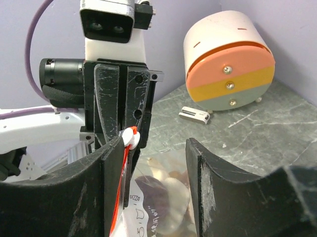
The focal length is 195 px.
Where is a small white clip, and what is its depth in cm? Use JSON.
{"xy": [195, 115], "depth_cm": 65.5}
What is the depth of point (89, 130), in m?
0.222
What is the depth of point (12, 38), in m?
0.505
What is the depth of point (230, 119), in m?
0.624
